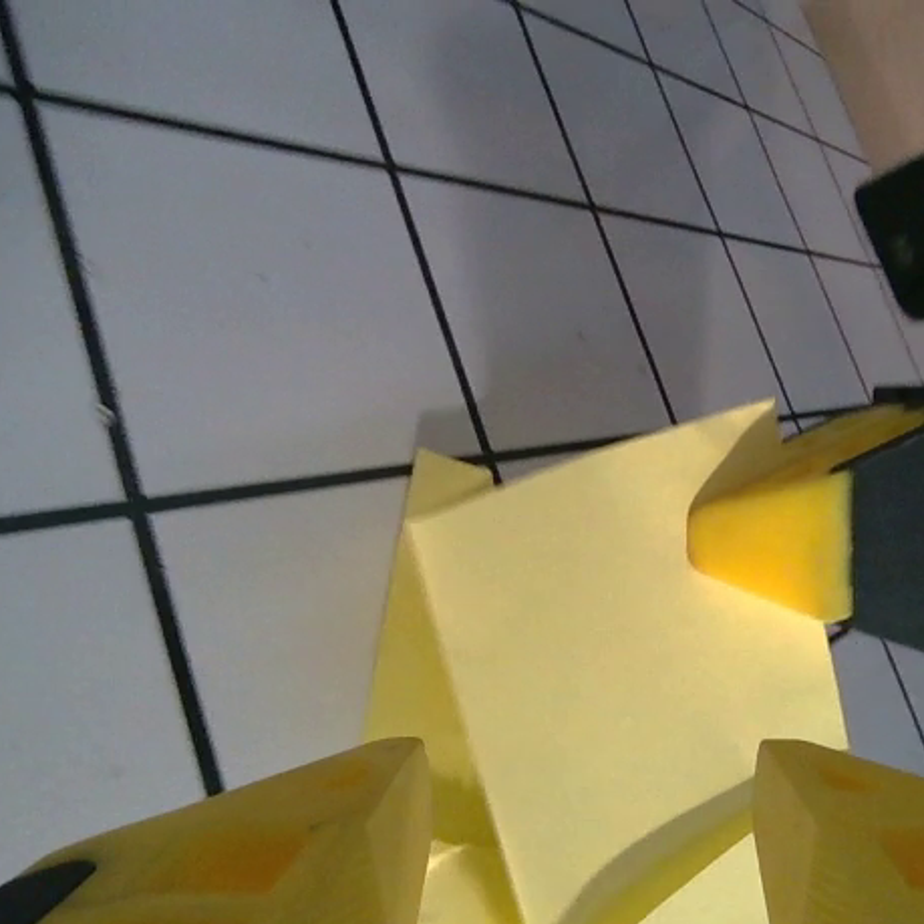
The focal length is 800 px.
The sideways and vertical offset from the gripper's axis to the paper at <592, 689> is 0.001 m right and 0.044 m down.
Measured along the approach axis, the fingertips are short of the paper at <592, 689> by 0.067 m.
